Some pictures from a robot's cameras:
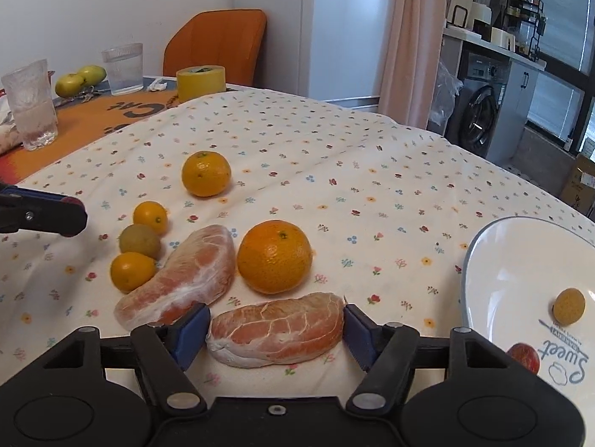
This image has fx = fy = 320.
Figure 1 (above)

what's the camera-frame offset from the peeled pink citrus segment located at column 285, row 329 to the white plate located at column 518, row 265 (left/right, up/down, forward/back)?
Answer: Right: 16.8 centimetres, up: 1.8 centimetres and forward: 4.8 centimetres.
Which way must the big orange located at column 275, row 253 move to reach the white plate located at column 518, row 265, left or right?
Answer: Right.
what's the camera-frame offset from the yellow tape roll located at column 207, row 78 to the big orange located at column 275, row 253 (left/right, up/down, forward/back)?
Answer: Right: 10.6 centimetres, down: 24.9 centimetres and back: 27.3 centimetres.
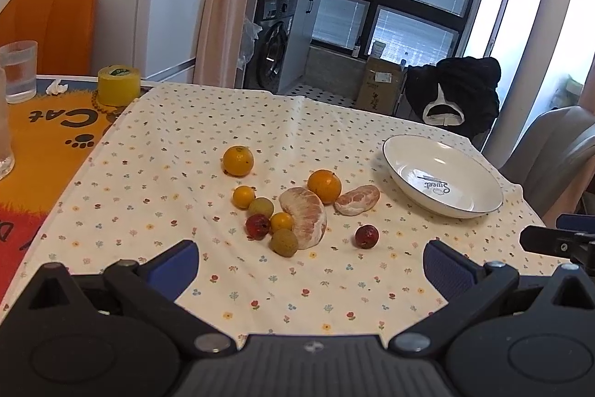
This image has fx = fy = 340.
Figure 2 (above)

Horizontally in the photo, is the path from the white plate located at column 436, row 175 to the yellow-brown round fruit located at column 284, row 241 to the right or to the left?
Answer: Left.
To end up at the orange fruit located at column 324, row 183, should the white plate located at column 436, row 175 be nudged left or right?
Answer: Left.
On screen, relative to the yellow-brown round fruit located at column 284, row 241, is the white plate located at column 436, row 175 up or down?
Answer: Up.
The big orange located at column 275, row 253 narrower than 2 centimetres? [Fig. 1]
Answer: No.
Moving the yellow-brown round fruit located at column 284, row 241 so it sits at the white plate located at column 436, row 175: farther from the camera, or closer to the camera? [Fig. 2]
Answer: Farther.
